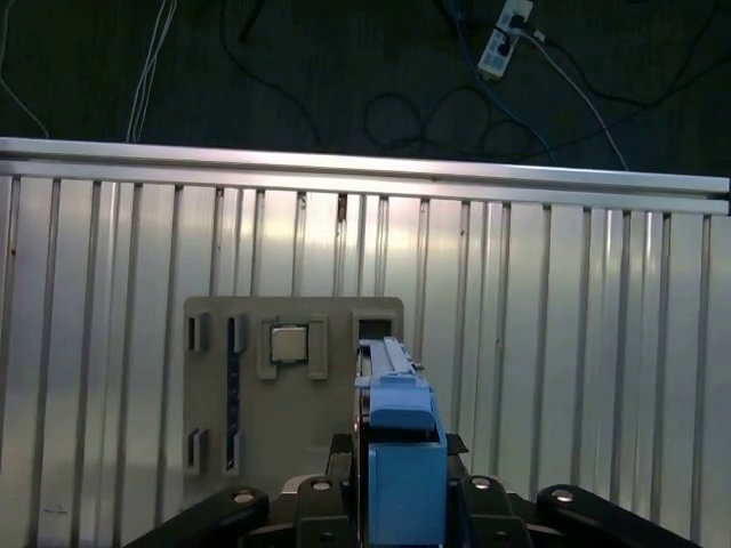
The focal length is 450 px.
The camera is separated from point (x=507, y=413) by 17.1 in.
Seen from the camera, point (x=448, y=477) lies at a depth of 4.8 in.
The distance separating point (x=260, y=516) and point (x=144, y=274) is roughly 15.3 in.
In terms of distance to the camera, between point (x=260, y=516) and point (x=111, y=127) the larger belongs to point (x=111, y=127).
